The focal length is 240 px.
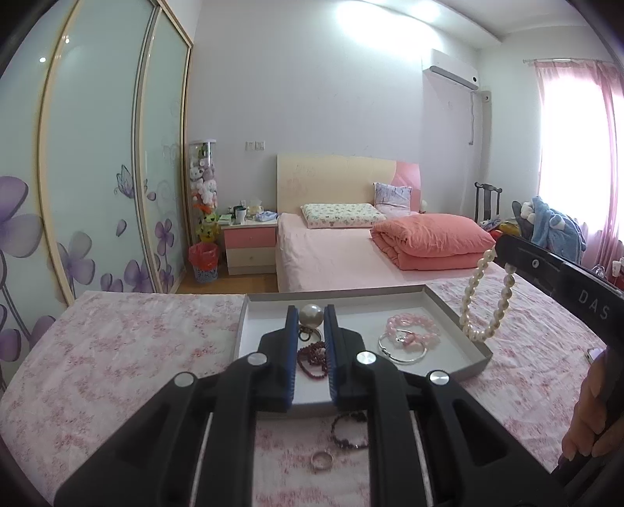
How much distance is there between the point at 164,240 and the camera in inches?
61.51

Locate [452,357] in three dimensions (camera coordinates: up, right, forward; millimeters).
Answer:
(-148, 204, 278)

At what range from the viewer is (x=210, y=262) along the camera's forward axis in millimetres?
1826

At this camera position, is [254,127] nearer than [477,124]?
Yes

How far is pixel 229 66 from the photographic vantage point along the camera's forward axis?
1.622 metres

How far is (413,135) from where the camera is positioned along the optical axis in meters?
2.178

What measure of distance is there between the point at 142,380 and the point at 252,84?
7.623 feet

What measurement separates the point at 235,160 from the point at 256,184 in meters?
0.309

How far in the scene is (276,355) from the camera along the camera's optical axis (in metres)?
0.081

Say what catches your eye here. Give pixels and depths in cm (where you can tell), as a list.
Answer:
- floral cloth (117, 351): 24.8 cm
- grey tray (478, 361)
- pink bracelet (413, 326)
- white pearl bracelet (486, 298)
- large pearl pendant (311, 315): 12.4 cm
- ring (322, 461)

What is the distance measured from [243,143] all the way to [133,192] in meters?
1.146

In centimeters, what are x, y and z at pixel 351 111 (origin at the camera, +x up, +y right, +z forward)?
(137.8, 39.1, 200.2)

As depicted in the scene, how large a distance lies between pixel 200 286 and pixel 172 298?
1.571 meters

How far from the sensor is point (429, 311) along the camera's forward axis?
38.5 cm

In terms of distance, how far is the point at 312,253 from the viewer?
1404mm

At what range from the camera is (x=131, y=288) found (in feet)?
3.548

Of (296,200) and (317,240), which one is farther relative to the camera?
(296,200)
